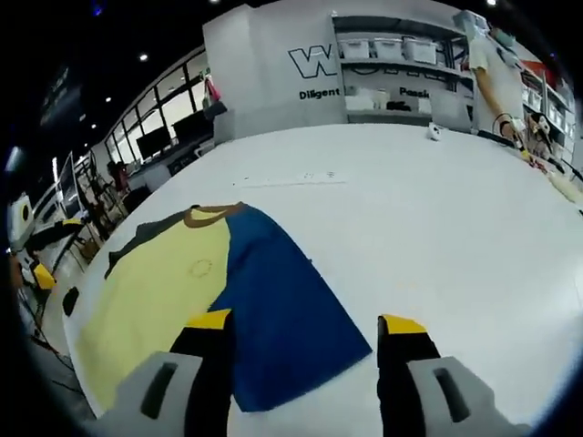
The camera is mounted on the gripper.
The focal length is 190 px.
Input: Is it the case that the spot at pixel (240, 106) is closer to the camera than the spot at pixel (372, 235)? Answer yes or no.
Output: no
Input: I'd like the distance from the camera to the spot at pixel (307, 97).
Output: 205.2 centimetres from the camera.
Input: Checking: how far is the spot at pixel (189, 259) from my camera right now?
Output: Somewhere near 24.3 centimetres.
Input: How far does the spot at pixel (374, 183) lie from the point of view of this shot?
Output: About 31.9 centimetres from the camera.
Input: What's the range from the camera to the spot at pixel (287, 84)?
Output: It's 195.8 centimetres away.
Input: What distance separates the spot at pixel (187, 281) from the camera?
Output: It's roughly 21.1 centimetres from the lens.
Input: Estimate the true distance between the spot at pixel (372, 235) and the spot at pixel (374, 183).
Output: Close to 13.8 centimetres.
